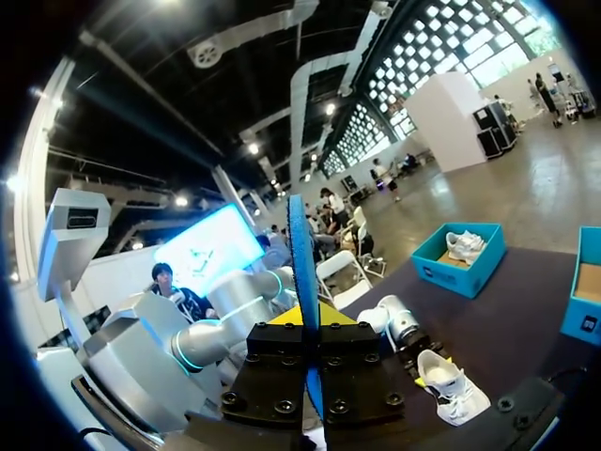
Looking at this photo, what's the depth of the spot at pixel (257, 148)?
It's about 251.1in away.
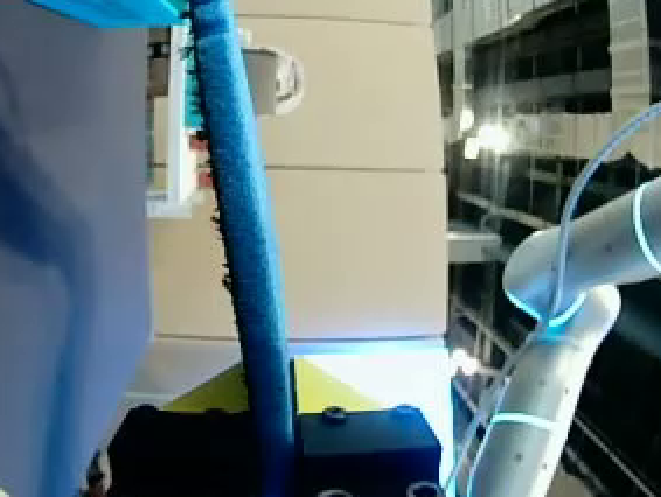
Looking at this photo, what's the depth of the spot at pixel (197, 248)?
It's about 86.3in away.
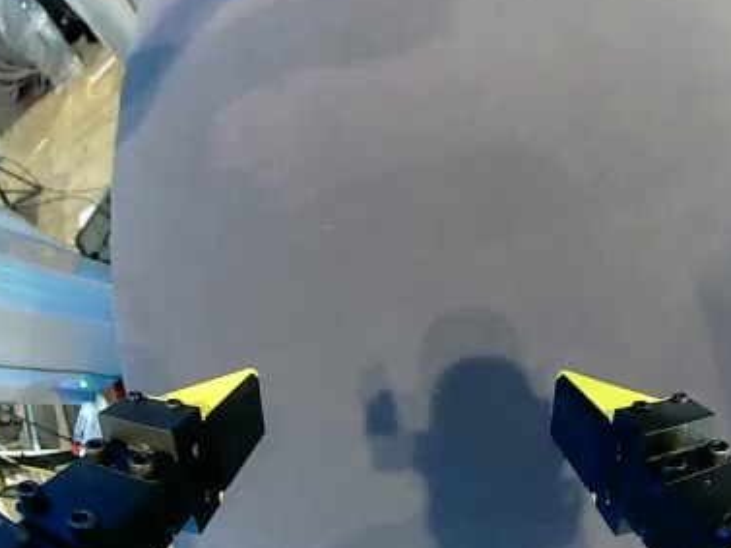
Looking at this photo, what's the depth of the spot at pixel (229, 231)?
It's about 13.3in away.
